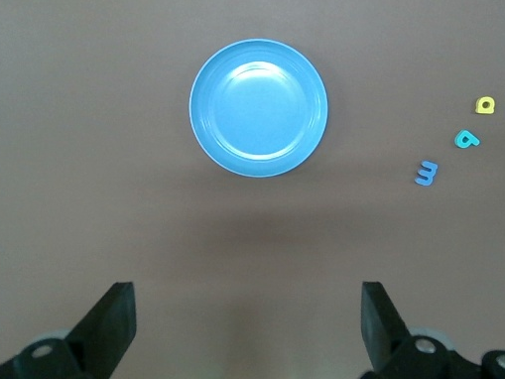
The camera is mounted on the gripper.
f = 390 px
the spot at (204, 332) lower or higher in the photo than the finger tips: Lower
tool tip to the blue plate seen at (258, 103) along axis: 41.0 cm
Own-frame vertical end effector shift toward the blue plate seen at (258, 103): Up
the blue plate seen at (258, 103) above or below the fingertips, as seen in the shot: Above
